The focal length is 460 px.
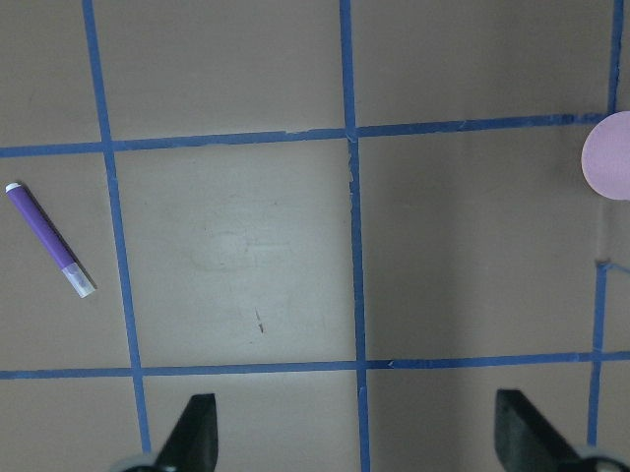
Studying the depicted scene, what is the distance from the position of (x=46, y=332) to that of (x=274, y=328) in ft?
0.807

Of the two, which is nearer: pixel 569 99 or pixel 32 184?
pixel 569 99

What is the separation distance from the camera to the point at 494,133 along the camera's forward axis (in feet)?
1.411

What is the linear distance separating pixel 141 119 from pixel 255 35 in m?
0.136

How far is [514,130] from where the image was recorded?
429mm

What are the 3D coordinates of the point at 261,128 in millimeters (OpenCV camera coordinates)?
(-54, -106, 440)

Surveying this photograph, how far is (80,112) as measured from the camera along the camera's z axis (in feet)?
1.462

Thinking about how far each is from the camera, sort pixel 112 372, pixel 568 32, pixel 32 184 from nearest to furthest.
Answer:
pixel 568 32
pixel 32 184
pixel 112 372

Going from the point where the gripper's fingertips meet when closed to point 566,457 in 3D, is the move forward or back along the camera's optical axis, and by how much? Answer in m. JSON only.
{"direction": "back", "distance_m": 0.051}

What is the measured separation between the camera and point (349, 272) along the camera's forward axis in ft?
1.516

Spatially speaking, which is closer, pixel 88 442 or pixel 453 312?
pixel 453 312

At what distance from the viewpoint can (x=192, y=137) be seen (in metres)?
0.445

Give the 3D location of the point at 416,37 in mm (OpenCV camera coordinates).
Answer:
(91, -184, 418)

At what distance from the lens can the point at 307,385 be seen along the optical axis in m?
0.487

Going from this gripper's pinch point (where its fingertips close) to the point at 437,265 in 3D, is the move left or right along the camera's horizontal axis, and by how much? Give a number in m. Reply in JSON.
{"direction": "right", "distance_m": 0.107}

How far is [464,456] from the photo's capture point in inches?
19.41

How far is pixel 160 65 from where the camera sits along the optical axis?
17.07 inches

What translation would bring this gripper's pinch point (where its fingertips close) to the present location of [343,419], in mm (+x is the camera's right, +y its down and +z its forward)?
(15, 138, 331)

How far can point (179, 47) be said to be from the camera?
43.0 cm

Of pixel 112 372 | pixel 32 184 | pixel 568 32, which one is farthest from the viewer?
pixel 112 372

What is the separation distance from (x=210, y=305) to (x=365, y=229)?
179 millimetres

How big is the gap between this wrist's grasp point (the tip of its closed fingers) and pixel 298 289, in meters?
0.309

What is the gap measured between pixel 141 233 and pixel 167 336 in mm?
113

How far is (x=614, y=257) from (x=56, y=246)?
55.9 centimetres

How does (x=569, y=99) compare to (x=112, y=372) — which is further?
(x=112, y=372)

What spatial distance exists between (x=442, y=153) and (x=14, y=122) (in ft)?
1.383

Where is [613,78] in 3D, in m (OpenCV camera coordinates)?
(0.271, -0.146, 0.416)
